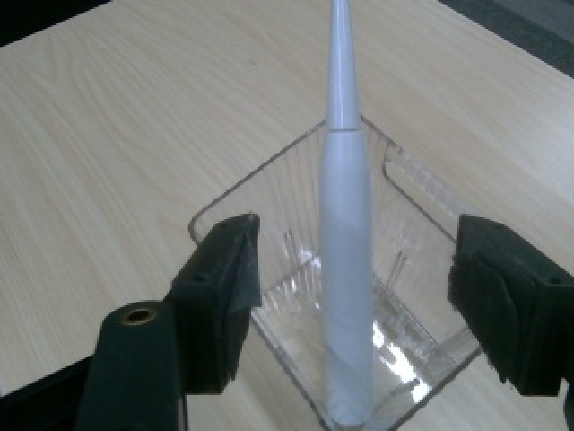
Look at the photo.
**Question:** Which one is closer up, pixel (171, 88) or pixel (144, 273)?
**Answer:** pixel (144, 273)

**Question:** Tell me the distance from the viewpoint to pixel (434, 264). (in millimeters) No need to be exact. Digits only.
**Answer:** 189

**Question:** pixel (27, 221) or pixel (269, 33) nearer to camera
**Answer:** pixel (27, 221)

**Question:** Which object lies further away from the lens, pixel (434, 187) or pixel (147, 182)?
**Answer:** pixel (147, 182)

